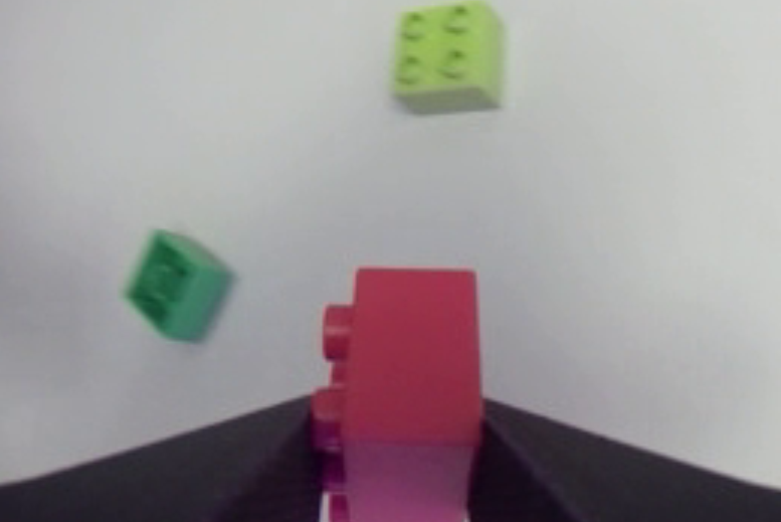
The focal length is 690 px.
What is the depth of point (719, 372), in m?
0.170
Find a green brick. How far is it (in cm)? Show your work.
Position in the image: (447, 70)
Edges: (396, 57), (502, 57)
Size in the image = 502 - 396 = 106 px
True size ≈ 3.4 cm
Depth = focal length · true size / size in the image = 690 · 3.4 / 106 = 22.1 cm
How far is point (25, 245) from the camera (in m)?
0.344
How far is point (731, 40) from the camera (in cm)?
18.7
